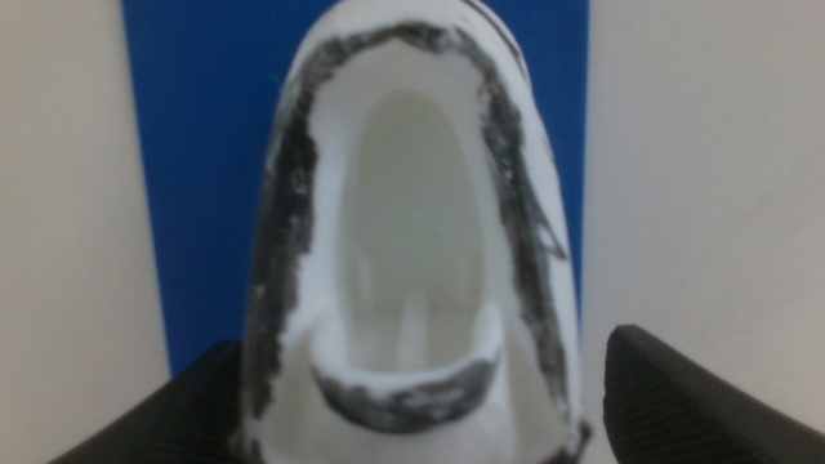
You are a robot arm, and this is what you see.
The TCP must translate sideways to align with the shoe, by 0.3 cm to the left.
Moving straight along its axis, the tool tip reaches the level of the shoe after 2.8 cm.
